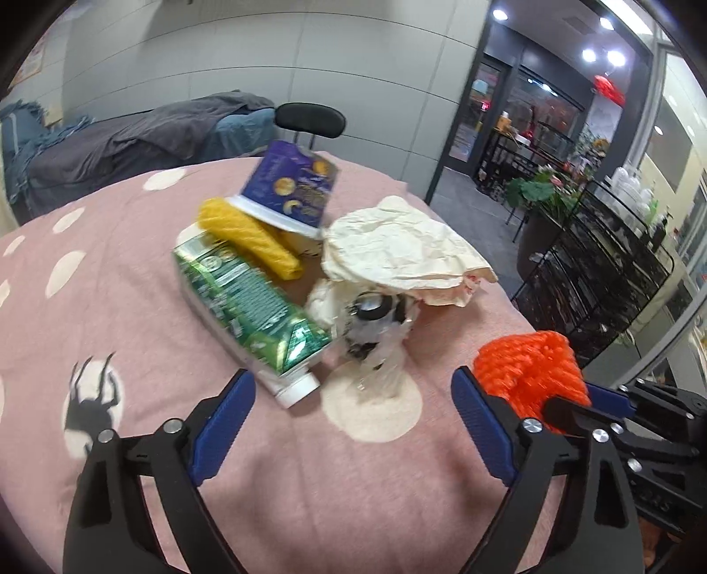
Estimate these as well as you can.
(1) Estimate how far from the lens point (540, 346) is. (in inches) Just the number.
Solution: 5.2
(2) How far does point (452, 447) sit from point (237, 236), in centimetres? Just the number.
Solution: 19.2
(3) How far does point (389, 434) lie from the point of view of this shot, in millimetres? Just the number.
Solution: 157
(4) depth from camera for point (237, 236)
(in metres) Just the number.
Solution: 0.163
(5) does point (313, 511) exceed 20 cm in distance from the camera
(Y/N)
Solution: N
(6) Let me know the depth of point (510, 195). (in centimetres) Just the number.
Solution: 180.4
